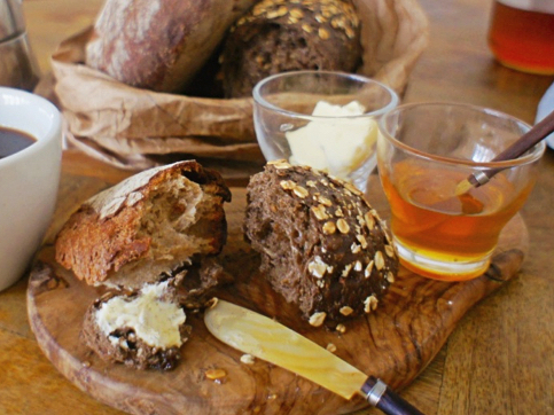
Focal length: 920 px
What is the distance between the camera and the bread roll at (x=169, y=17)? Roughly is fine. Answer in a sentence.
The bread roll at (x=169, y=17) is at a depth of 554 mm.
To grasp the glass cup of honey, what opening width is needed? Roughly is fine. Answer in a sentence.
The breadth of the glass cup of honey is about 77 mm.
Using depth, how far is the bread roll at (x=169, y=17) from the brown paper bag at (x=227, y=122)? Roughly is fine. Answer in a sentence.
In the real scene, the bread roll at (x=169, y=17) and the brown paper bag at (x=227, y=122) are separated by 72 mm, point to point.
How far away does the brown paper bag at (x=227, y=122) sit from the point where this was shot? Roughly is fine. Answer in a sentence.
The z-distance from the camera to the brown paper bag at (x=227, y=122) is 546 mm.
